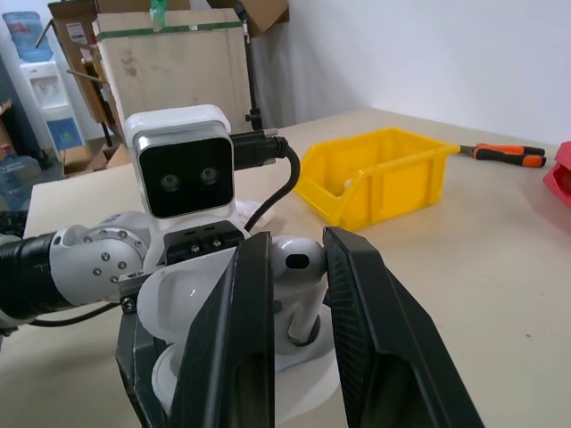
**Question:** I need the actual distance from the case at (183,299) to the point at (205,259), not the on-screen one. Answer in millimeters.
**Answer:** 14 mm.

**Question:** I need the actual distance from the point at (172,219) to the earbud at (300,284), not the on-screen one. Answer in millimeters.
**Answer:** 101 mm.

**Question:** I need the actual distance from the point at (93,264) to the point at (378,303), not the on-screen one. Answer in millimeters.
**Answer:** 221 mm.

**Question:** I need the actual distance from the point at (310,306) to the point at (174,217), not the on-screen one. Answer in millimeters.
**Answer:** 96 mm.

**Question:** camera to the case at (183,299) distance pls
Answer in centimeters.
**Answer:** 10.1 cm.

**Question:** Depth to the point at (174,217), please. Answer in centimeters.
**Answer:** 17.4 cm.

